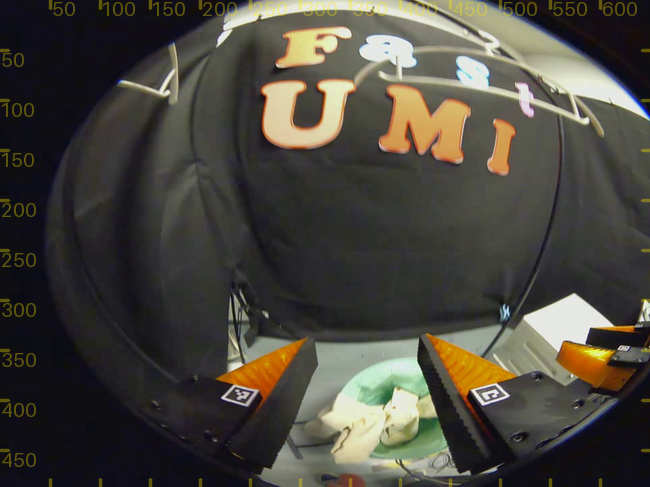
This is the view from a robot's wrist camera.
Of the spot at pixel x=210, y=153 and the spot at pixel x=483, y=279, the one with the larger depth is the spot at pixel x=483, y=279.
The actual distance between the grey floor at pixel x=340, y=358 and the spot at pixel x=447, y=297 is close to 67 centimetres.
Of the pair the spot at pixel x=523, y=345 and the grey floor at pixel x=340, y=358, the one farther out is the grey floor at pixel x=340, y=358.
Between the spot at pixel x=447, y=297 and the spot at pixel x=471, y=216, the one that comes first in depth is the spot at pixel x=471, y=216.
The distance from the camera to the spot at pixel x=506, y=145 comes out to 58 centimetres.
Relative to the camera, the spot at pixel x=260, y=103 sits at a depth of 62 centimetres.
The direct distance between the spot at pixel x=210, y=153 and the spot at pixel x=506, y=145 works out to 119 centimetres.
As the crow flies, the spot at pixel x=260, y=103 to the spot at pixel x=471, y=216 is 100 centimetres.
